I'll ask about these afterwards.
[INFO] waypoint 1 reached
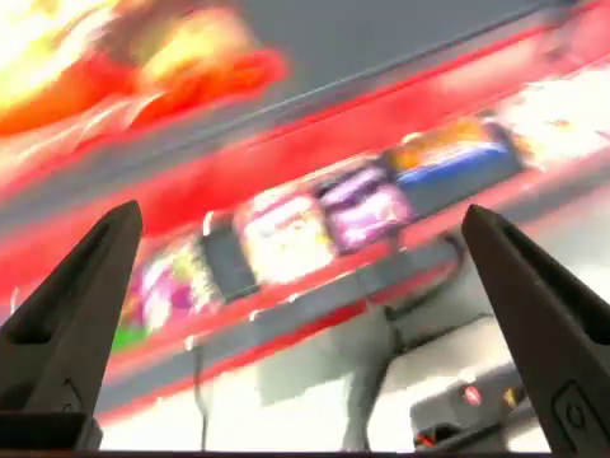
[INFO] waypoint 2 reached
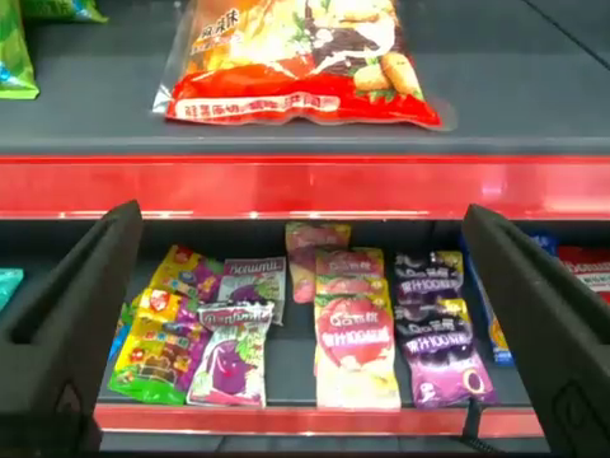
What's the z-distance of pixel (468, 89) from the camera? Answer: 31.9 cm.
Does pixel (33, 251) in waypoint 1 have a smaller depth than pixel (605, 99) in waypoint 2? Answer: Yes.
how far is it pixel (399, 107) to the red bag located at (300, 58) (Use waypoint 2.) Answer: 6.9 cm.
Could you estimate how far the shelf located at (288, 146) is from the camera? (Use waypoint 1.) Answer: 22.0 cm.
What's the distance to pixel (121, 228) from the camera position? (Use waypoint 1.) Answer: 10.4 cm.
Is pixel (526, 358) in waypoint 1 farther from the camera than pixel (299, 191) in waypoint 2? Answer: No.
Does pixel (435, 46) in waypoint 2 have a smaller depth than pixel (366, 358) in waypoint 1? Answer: Yes.
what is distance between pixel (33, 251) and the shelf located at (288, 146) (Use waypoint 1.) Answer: 14.2 cm.
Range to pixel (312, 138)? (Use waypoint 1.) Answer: 22.2 cm.
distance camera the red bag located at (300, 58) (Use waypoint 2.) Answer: 26.0 cm.
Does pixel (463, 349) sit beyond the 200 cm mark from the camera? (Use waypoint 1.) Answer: No.
